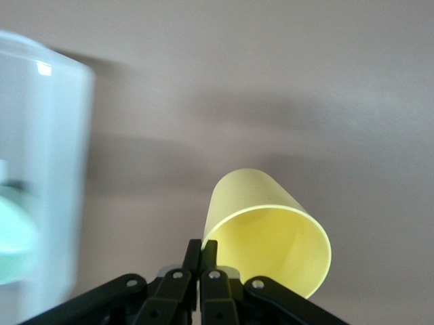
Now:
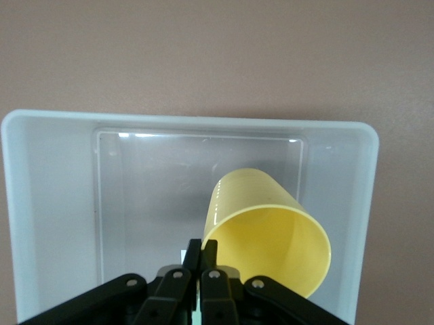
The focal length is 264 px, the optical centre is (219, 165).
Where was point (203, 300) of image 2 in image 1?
on the gripper
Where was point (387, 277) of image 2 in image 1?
[158, 209]
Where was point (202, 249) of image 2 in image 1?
on the gripper
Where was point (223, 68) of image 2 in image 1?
out of view
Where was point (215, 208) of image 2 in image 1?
moved
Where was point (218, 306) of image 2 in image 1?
on the gripper
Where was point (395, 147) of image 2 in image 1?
[169, 94]
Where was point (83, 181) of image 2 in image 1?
out of view
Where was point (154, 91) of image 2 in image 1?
out of view
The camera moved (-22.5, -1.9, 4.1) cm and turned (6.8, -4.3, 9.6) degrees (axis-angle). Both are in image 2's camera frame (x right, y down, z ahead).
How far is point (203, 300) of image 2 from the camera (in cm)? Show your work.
Match in image 1: it moves with the camera, so can't triangulate
Depth ≈ 9.3 cm
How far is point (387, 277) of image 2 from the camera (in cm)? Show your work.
Match in image 1: (158, 209)
Lens distortion: small
Corrected for the turn = (158, 209) rotated by (-6.8, 4.3, -9.6) degrees = (188, 249)
Disparity in x = 188 − 387 = -199 px
Pixels from centre = 188 − 219 = -31 px
Depth = (focal length × move right − pixels from centre × move ahead) ÷ disparity = (264 × (-22.5) − (-31) × 4.1) ÷ (-199) = (-5940 − (-127.1)) ÷ (-199) = -5812.9 ÷ (-199) = 29.2 cm
